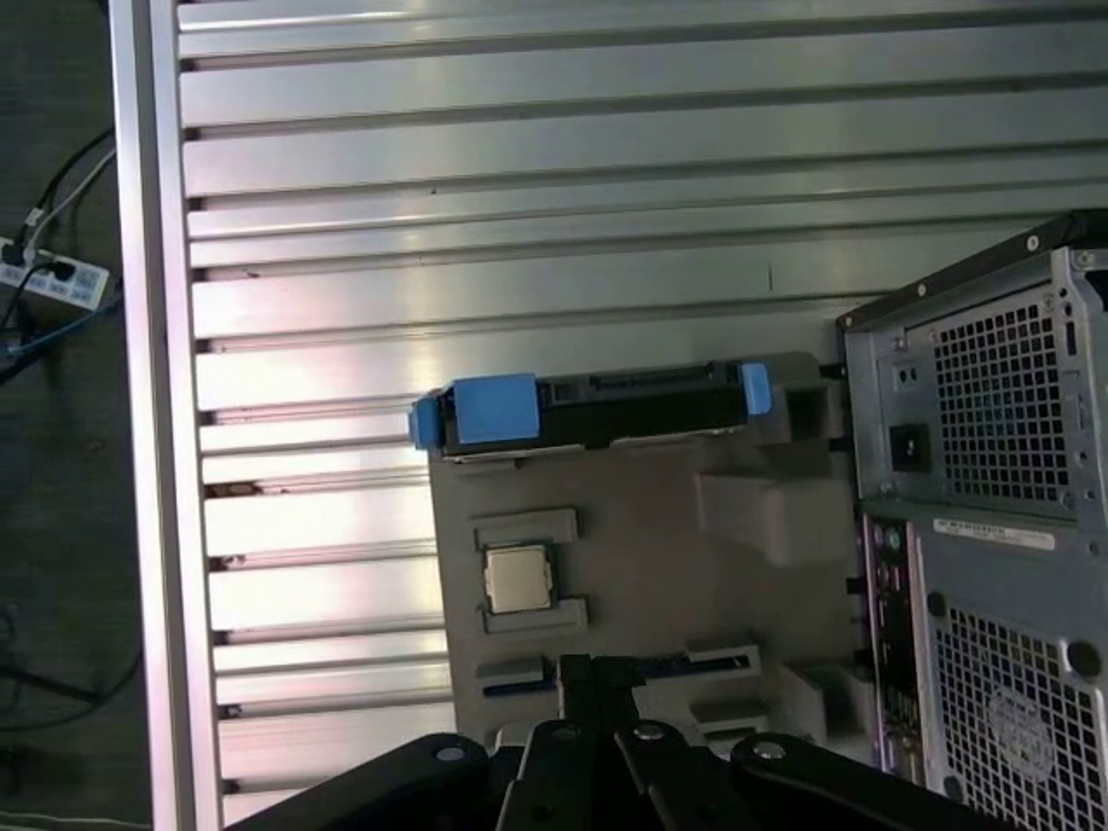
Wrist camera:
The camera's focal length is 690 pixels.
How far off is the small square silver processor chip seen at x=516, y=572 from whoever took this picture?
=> Approximately 0.355 meters.
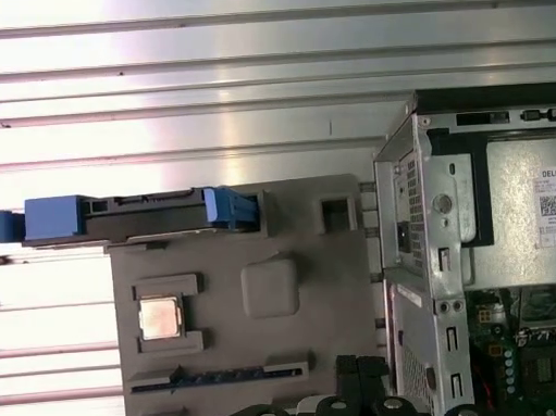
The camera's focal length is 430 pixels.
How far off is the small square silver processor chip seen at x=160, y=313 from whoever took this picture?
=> Approximately 0.352 meters.
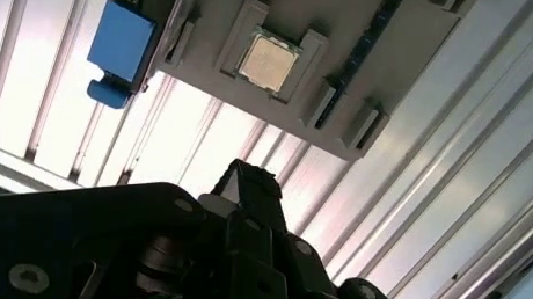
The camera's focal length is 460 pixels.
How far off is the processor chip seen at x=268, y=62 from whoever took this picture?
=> Approximately 0.323 meters.
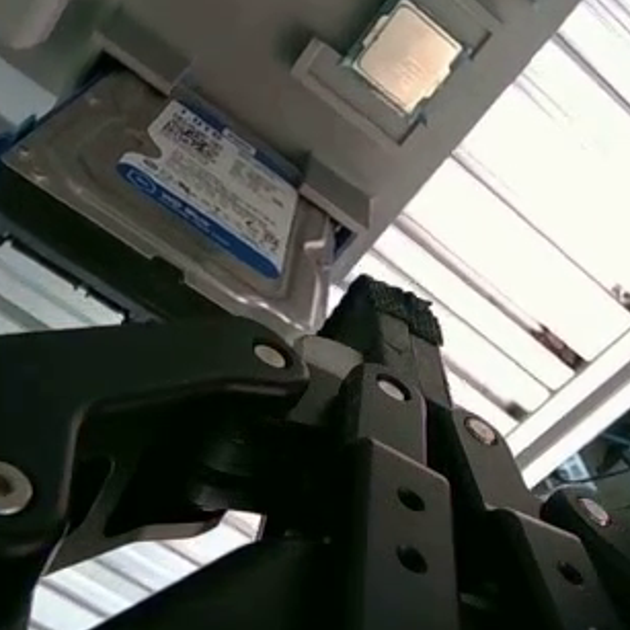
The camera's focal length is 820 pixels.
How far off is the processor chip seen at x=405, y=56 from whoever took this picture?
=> Approximately 0.315 meters.
